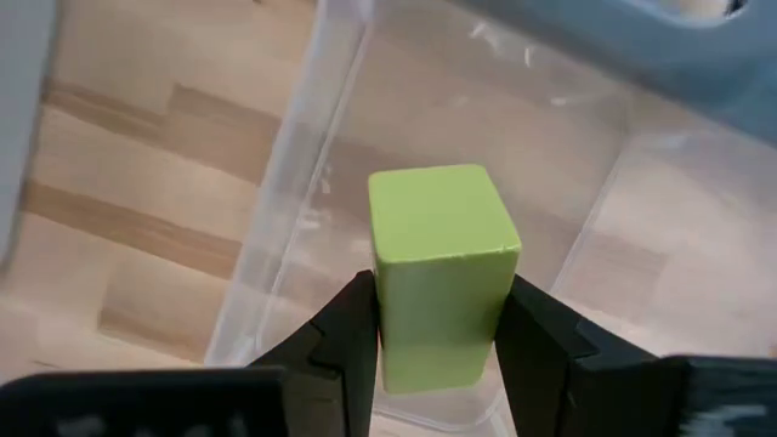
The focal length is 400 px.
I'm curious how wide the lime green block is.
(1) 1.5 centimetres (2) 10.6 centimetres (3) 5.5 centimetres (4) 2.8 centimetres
4
